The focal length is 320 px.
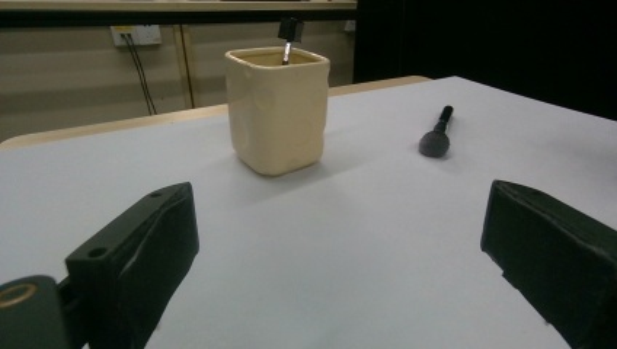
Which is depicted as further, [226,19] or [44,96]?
[44,96]

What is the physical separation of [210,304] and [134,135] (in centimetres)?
27.6

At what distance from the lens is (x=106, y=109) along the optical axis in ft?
4.237

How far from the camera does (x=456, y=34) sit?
121.5cm

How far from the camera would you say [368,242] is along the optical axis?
0.246m

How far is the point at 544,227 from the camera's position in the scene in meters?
0.072

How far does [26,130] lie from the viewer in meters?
1.172

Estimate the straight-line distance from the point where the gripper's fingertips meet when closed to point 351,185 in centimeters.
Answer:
20.2

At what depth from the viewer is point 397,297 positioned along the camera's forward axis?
8.00 inches

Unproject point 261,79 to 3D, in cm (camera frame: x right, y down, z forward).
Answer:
(-3.9, -7.8, 25.9)

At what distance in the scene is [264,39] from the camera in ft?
5.155

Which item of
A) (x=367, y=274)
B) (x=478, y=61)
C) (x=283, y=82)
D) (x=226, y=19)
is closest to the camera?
(x=367, y=274)

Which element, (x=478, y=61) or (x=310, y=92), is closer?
(x=310, y=92)

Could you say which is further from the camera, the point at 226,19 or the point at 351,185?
the point at 226,19

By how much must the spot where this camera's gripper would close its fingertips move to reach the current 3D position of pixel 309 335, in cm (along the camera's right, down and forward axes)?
(-1.0, 8.4, 6.6)

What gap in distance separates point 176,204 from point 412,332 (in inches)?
6.40

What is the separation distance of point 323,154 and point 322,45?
1.580 metres

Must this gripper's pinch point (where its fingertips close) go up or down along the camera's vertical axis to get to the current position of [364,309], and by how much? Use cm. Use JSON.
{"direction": "down", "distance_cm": 7.6}

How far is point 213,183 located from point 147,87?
4.148 feet

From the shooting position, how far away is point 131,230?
0.215ft

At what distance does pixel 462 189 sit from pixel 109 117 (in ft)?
4.666

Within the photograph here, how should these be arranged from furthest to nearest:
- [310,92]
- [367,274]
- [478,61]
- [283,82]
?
[478,61], [310,92], [283,82], [367,274]

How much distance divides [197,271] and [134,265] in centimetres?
16.3

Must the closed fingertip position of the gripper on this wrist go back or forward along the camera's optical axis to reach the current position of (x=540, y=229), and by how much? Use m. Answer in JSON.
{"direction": "back", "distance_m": 0.040}

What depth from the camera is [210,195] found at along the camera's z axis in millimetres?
289

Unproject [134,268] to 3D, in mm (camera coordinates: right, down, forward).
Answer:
(-35, 19, 63)

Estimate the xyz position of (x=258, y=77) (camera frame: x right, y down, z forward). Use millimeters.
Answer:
(-42, -80, 259)
